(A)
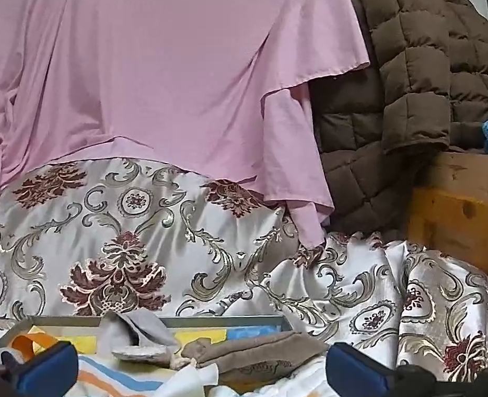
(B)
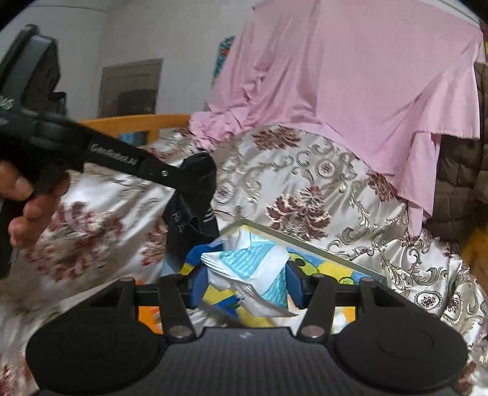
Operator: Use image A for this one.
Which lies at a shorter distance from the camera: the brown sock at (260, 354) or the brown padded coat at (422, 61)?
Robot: the brown sock
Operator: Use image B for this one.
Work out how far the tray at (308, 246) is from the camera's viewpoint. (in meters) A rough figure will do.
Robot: 0.47 meters
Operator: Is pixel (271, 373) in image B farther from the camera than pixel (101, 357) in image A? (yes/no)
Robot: no
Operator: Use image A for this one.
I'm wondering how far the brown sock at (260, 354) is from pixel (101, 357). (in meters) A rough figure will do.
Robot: 0.16 meters
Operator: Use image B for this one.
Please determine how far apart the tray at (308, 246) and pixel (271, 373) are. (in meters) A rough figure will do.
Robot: 0.45 meters
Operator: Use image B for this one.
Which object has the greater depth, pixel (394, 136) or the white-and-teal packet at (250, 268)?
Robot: pixel (394, 136)
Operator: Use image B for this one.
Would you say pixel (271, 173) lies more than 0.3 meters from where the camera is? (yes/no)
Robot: yes
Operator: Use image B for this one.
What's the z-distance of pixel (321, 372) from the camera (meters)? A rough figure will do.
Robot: 0.04 meters
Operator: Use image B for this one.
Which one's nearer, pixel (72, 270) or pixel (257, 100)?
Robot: pixel (72, 270)
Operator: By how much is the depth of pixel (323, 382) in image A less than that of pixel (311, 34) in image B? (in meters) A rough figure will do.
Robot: 0.52 meters
